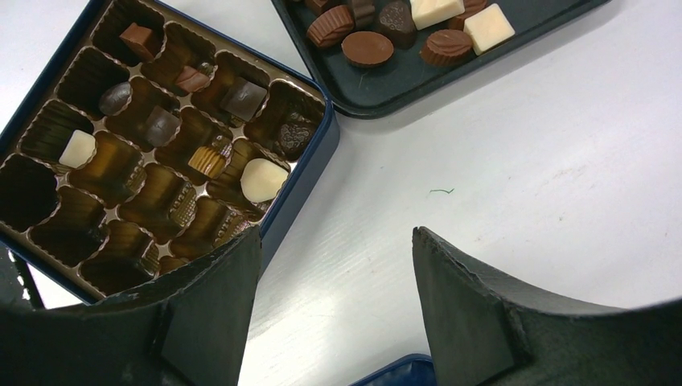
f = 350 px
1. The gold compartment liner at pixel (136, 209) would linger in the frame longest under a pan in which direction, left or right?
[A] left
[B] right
A
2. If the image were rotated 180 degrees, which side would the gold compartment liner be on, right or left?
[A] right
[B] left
A
